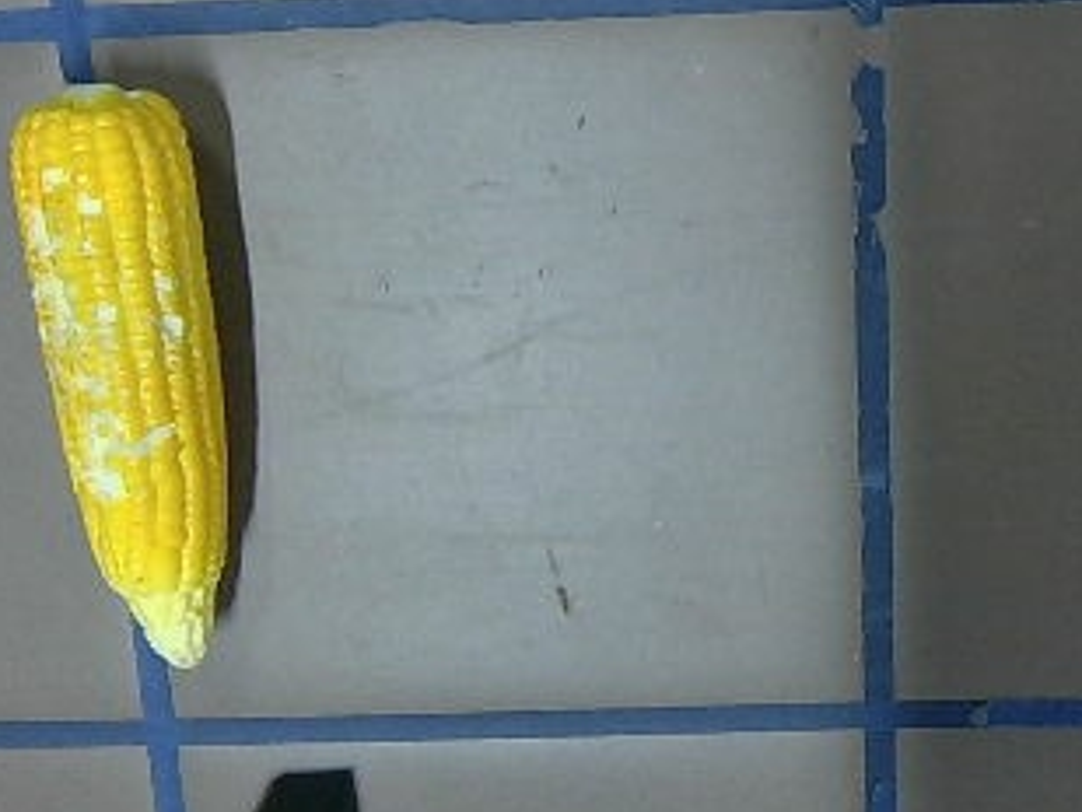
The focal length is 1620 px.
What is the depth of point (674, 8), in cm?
47.9
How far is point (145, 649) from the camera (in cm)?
53.3
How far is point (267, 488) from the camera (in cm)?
51.8
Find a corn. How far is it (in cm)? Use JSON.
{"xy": [103, 169], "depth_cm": 44.6}
